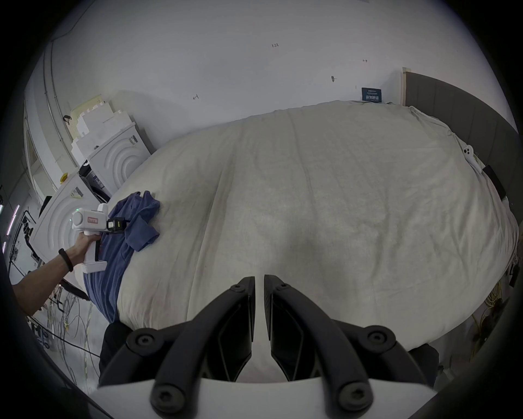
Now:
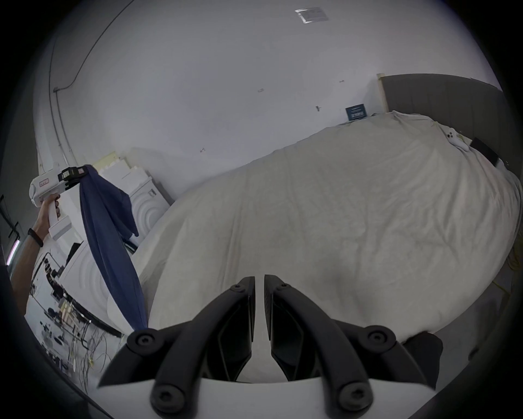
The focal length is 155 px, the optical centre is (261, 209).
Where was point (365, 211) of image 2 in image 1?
[384, 194]
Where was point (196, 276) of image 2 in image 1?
[166, 240]
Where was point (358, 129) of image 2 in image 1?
[372, 111]
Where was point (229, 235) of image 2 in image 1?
[212, 191]
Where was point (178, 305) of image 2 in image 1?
[142, 276]
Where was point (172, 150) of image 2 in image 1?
[162, 95]
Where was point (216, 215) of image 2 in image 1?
[200, 167]
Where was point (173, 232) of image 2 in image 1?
[148, 183]
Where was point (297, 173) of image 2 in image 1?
[304, 135]
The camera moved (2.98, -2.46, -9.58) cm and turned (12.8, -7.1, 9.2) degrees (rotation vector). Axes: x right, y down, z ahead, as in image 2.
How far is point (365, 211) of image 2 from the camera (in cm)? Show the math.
Match in image 1: (384, 194)
Lens distortion: too large to triangulate
Depth by eye ≈ 32.3 cm
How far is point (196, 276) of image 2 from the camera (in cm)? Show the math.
Match in image 1: (166, 240)
Lens distortion: too large to triangulate
Depth by eye ≈ 40.5 cm
